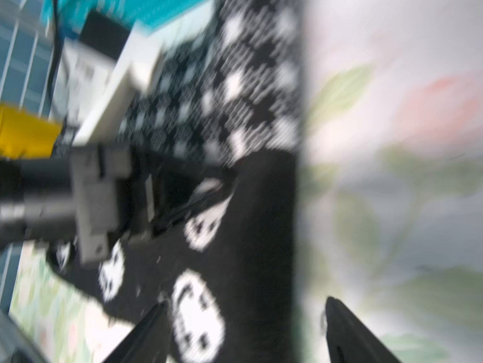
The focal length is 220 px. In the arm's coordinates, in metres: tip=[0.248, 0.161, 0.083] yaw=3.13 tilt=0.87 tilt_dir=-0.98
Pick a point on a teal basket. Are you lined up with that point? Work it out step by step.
Teal basket: pixel (147, 5)
Spot straight below the gripper: (297, 280)
Offset right in the picture ≈ -0.190 m
Offset up in the picture ≈ 0.323 m
Picture right, in the arm's axes = (cos(yaw), sin(yaw)) = (cos(3.13), sin(3.13)) = (-1.000, 0.012)
Picture up, in the arm's axes = (-sin(yaw), cos(yaw)) = (-0.012, -1.000)
Move = offset right * picture right + offset up * picture up = -0.190 * (-1.000, 0.012) + 0.323 * (-0.012, -1.000) = (0.186, -0.325) m
Goal = tip + move = (0.248, 0.161) + (0.186, -0.325) = (0.434, -0.164) m
Length of the move = sqrt(0.186^2 + (-0.325)^2) = 0.374 m
Lined up (within 0.02 m)? 0.374 >= 0.02, so no
